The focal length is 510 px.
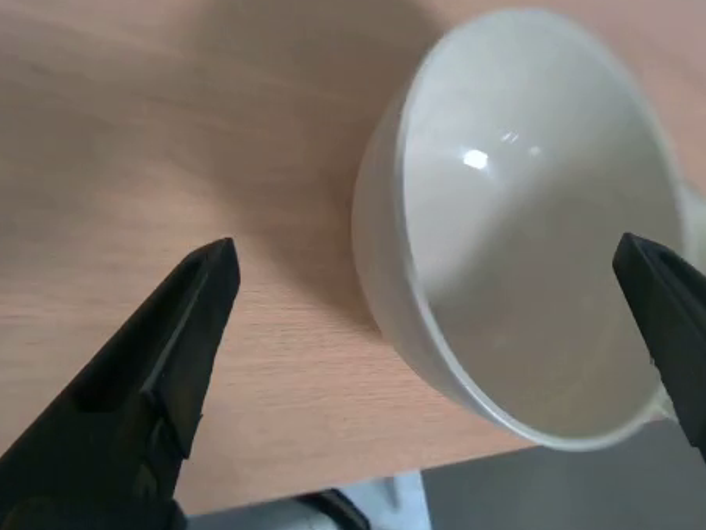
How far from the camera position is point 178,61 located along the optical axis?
6.22 inches

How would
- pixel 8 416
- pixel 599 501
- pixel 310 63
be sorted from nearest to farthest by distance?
pixel 8 416, pixel 310 63, pixel 599 501

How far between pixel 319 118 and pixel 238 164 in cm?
3.6

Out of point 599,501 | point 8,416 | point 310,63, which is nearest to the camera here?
point 8,416

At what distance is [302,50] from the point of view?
0.592 ft

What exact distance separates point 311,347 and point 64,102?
0.319 ft

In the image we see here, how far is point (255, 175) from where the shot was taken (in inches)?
6.48

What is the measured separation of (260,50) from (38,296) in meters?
0.10

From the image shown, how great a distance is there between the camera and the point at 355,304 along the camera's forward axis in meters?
0.18

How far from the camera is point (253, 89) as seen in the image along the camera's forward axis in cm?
16.9

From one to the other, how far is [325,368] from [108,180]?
85mm

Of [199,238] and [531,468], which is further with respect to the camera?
[531,468]

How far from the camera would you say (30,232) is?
0.13 metres

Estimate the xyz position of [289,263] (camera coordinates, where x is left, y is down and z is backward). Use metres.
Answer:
(0.020, 0.000, -0.166)

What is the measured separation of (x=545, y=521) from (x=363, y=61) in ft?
2.17

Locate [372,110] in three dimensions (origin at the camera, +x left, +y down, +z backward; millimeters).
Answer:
(-8, -57, -191)

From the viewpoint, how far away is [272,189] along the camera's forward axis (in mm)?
167

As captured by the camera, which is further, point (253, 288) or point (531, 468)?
point (531, 468)

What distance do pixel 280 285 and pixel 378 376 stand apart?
0.164 feet

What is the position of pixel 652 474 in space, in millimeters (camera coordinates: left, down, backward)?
(-316, 222, -509)

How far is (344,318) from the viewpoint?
174 millimetres

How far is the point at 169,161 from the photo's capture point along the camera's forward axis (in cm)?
15.2

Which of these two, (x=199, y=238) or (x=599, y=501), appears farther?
(x=599, y=501)
